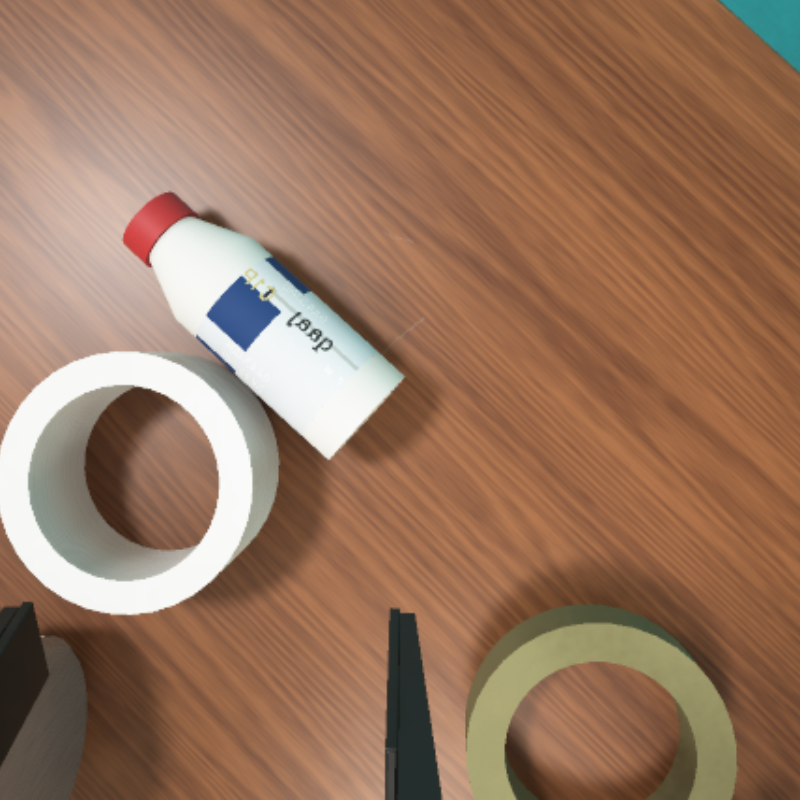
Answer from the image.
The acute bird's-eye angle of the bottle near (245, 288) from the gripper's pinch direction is 41°.
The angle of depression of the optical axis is 85°.
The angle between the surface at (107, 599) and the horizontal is 0°.
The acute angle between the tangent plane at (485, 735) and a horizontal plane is 0°.
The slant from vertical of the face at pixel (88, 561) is 1°.
